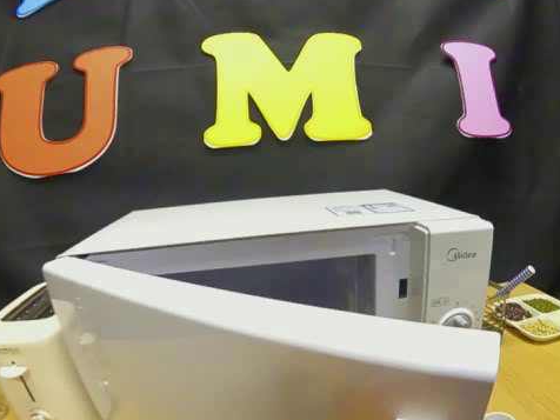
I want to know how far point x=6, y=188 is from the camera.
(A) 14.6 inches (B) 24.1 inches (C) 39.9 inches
B
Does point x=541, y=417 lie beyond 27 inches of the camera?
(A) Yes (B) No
B
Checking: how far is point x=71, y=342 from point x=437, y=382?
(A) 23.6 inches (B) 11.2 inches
B
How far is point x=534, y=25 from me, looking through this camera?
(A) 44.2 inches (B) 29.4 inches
B
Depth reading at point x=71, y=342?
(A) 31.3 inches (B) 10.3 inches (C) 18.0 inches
B
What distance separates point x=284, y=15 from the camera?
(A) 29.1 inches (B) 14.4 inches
A
